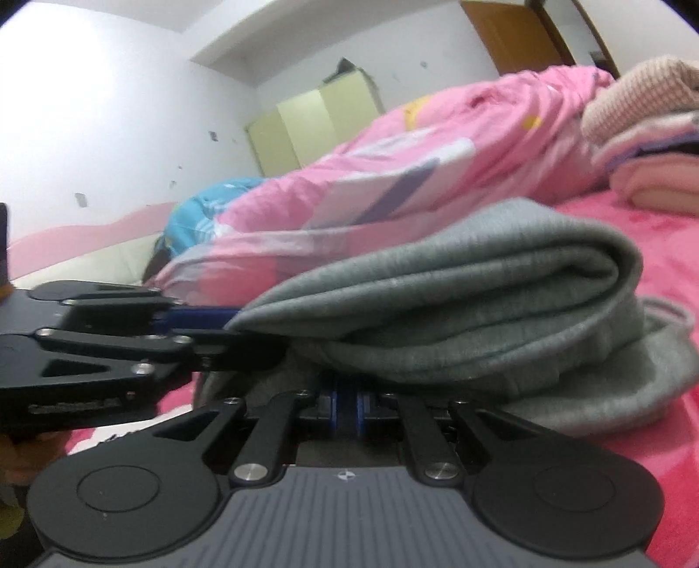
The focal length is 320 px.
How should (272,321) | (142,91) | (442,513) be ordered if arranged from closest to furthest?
(442,513), (272,321), (142,91)

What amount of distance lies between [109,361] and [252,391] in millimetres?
68

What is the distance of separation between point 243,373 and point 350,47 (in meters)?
3.373

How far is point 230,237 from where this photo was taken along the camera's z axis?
65.6 centimetres

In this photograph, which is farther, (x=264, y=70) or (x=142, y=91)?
(x=264, y=70)

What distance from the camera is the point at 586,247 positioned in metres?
0.076

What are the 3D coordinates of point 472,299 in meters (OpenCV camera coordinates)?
(0.039, 0.001, 0.096)

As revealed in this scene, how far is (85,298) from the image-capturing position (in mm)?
136

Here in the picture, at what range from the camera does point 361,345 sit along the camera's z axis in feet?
0.372

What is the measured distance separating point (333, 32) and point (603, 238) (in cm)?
351.8

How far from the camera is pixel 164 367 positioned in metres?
0.105

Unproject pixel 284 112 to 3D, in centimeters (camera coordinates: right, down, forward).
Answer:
(-51.6, -154.1, 236.0)

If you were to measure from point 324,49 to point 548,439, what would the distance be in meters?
3.515

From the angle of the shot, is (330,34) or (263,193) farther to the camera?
(330,34)

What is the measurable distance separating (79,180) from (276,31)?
2605 mm

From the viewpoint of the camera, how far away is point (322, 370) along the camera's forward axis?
12.6 cm

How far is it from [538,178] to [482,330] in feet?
2.016

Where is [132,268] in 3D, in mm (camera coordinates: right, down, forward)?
(-968, -132, 1241)

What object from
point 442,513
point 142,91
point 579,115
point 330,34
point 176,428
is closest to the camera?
point 442,513

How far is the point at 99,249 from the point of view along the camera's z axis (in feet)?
3.680

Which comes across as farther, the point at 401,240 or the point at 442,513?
the point at 401,240

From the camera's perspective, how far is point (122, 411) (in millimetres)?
87

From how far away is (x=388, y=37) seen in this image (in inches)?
91.15
